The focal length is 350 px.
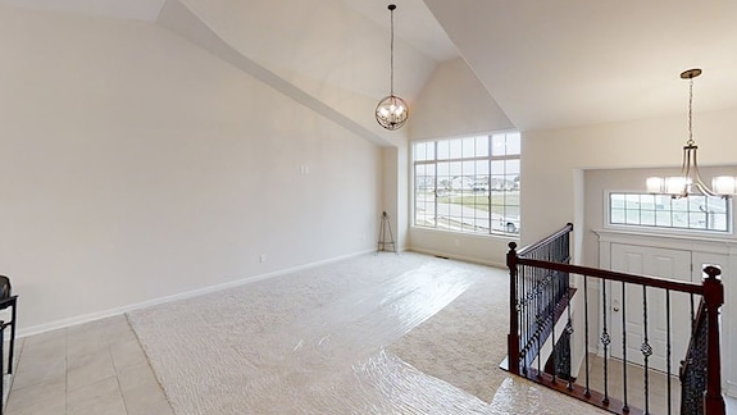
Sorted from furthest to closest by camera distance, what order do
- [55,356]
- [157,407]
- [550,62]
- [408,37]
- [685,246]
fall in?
[408,37]
[685,246]
[550,62]
[55,356]
[157,407]

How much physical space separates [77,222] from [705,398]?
569 centimetres

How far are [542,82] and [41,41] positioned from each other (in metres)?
5.61

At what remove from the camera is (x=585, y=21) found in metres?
3.18

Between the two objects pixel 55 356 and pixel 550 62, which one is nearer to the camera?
pixel 55 356

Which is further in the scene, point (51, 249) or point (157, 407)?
point (51, 249)

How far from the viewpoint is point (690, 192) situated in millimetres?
4722

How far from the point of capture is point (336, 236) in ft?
22.2

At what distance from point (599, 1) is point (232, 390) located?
14.1ft

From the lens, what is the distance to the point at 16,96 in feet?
11.1

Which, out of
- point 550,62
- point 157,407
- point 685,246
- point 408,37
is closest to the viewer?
point 157,407

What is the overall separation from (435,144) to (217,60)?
463 centimetres

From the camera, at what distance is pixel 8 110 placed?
3.36m

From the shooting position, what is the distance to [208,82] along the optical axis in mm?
4781

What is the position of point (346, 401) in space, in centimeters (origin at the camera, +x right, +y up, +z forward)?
(-17, -144, 258)

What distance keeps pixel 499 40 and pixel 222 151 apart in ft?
12.6

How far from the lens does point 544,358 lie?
12.9ft

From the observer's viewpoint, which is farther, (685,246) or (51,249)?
(685,246)

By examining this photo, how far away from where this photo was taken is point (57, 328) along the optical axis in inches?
145

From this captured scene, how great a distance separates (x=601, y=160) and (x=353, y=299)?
3.94 meters

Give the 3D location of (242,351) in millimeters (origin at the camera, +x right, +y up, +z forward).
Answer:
(-1206, -1377, 3272)

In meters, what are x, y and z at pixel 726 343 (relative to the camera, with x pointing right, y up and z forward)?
(4.69, -1.80, 4.82)

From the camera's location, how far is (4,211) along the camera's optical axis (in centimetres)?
338
